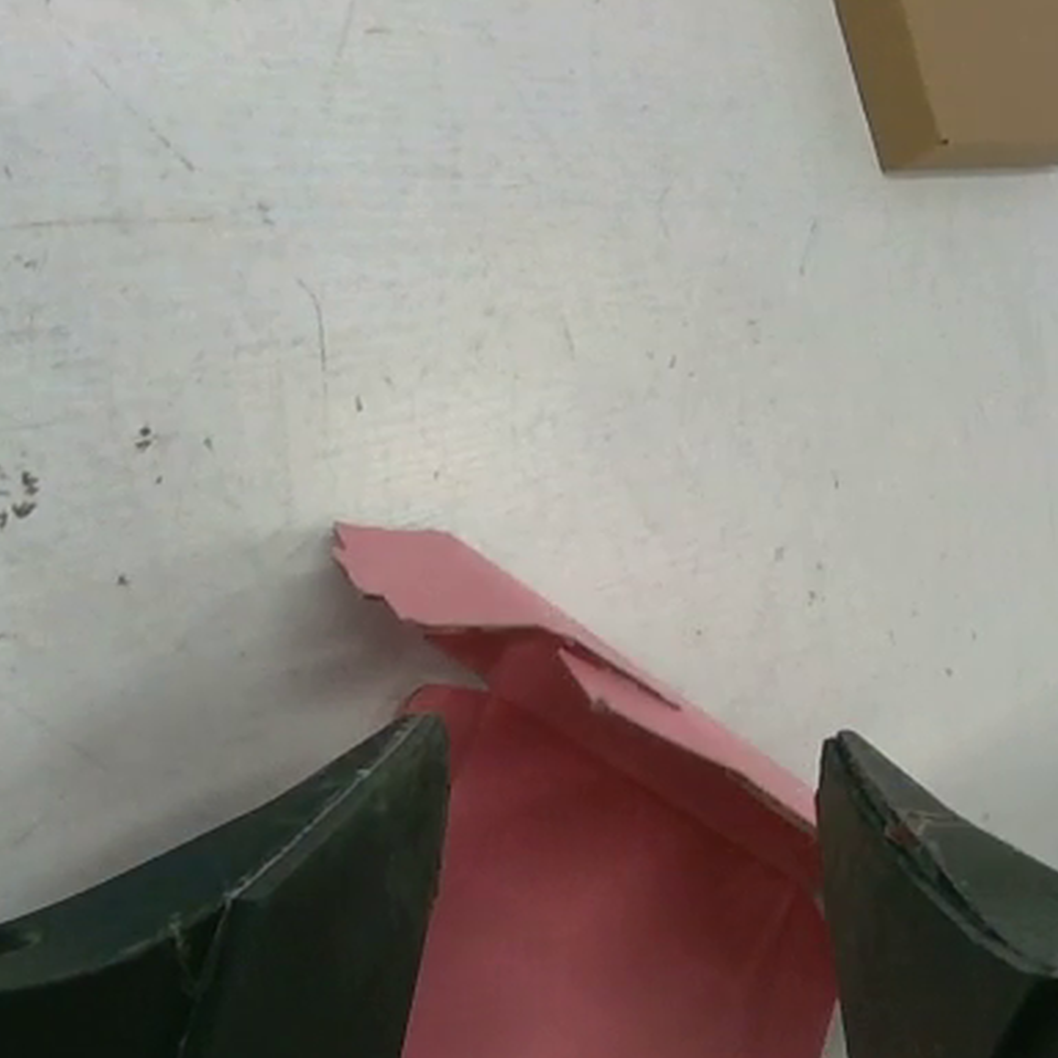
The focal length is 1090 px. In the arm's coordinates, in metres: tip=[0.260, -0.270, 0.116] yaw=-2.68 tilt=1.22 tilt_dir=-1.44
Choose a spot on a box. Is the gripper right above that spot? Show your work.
Box: pixel (965, 42)
Spot straight below the gripper: (322, 782)
Error right in the picture ≈ 0.196 m
Error up in the picture ≈ 0.266 m
Picture right, in the arm's axes = (cos(yaw), sin(yaw)) = (cos(-2.68), sin(-2.68)) = (-0.895, -0.445)
Picture up, in the arm's axes = (-sin(yaw), cos(yaw)) = (0.445, -0.895)
Move = error right × picture right + error up × picture up = 0.196 × (-0.895, -0.445) + 0.266 × (0.445, -0.895) = (-0.057, -0.325) m
Target = tip + move = (0.260, -0.270) + (-0.057, -0.325) = (0.203, -0.595) m
Length of the move = √((-0.057)² + (-0.325)²) = 0.330 m
Lined up (within 0.02 m)? 0.330 ≥ 0.02, so no
